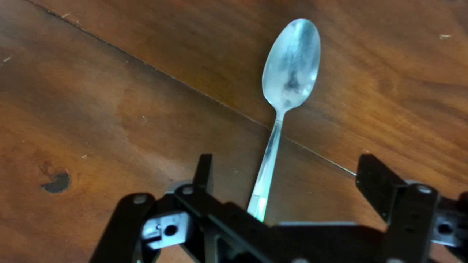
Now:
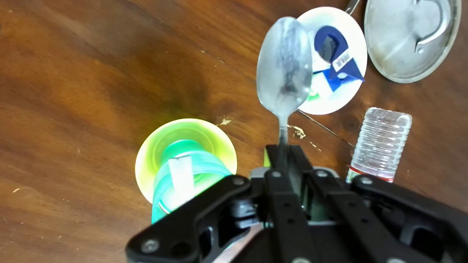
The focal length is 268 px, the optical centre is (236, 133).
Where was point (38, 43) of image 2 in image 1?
[118, 196]
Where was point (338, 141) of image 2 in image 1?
out of view
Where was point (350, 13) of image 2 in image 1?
out of view
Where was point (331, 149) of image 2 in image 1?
out of view
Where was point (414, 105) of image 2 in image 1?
out of view
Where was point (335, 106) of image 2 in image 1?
out of view
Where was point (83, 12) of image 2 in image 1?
[182, 145]
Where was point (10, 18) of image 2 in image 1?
[81, 166]
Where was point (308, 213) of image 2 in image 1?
on the gripper
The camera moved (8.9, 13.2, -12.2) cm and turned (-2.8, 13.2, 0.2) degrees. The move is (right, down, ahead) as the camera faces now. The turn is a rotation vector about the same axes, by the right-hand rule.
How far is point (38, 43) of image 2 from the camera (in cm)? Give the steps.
In image 1: (118, 196)
Lens distortion: small
Without the rotation = (118, 196) rotated by (2.8, -13.2, -0.2) degrees = (37, 191)
Shift in y = 191 − 43 = 148 px
Pixels from centre = 191 − 133 = 58 px
Depth = (focal length × move down − pixels from centre × move ahead) ÷ shift = (268 × 13.2 − 58 × (-12.2)) ÷ 148 = (3537.6 − (-707.6)) ÷ 148 = 4245.2 ÷ 148 = 28.7 cm
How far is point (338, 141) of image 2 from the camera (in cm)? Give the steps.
In image 1: out of view, so can't triangulate
Estimated depth ≈ 44.2 cm
